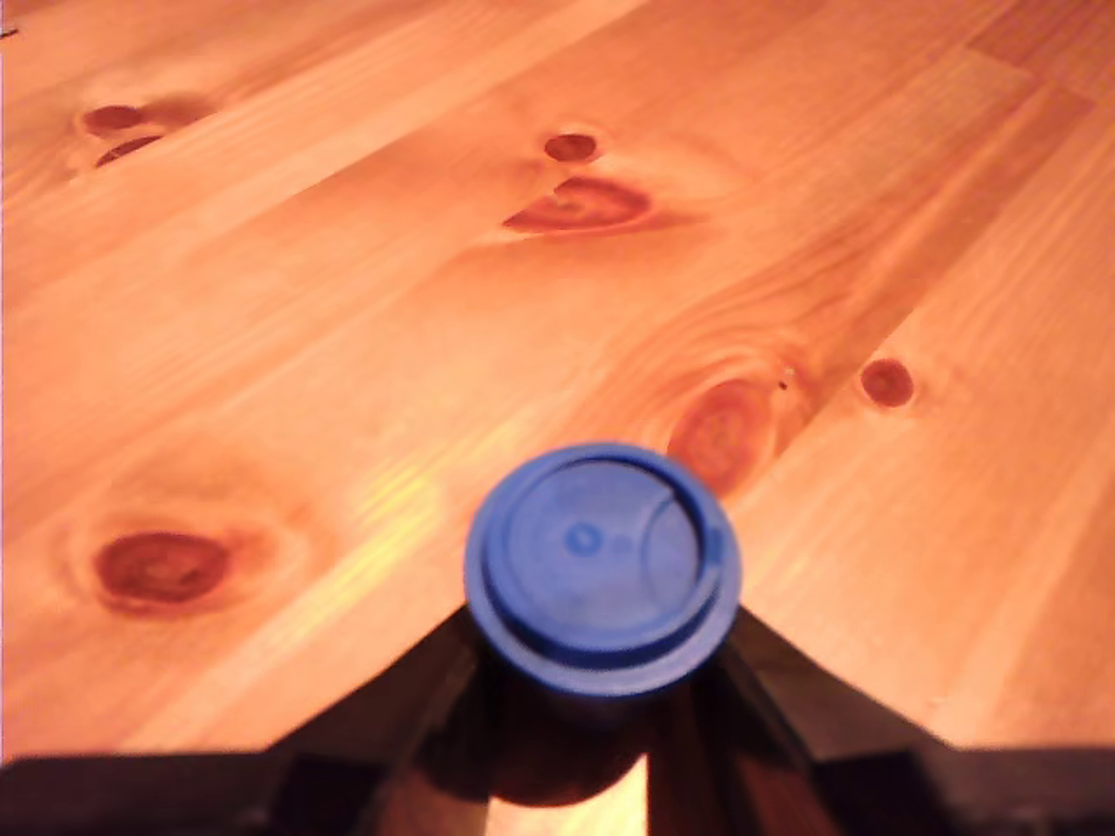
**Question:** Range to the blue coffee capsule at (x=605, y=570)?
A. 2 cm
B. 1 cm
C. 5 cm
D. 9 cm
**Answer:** D. 9 cm

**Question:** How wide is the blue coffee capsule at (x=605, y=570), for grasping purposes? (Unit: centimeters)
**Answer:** 3 cm.

